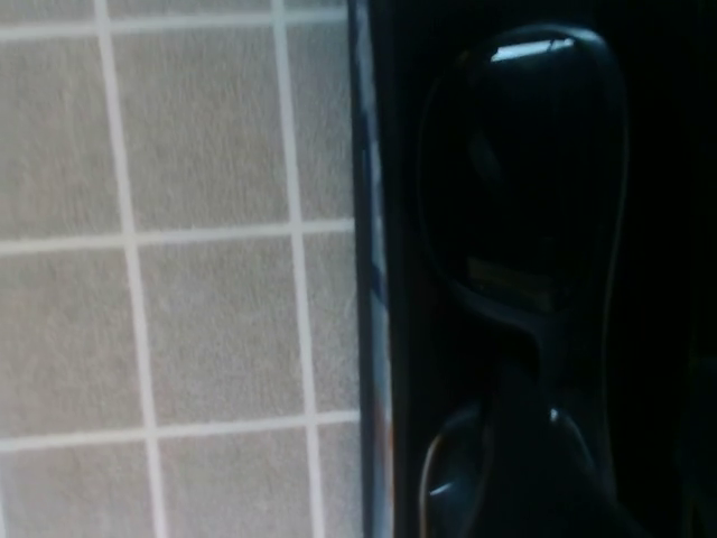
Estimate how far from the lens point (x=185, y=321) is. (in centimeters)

Approx. 16.6 cm

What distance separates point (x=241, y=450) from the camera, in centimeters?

Approx. 17.1 cm

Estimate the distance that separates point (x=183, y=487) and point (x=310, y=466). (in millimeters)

Approx. 32 mm

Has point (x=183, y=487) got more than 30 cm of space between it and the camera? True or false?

False

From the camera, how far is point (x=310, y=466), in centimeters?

Approx. 17.3 cm

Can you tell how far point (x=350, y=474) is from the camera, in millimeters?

Approx. 174 mm

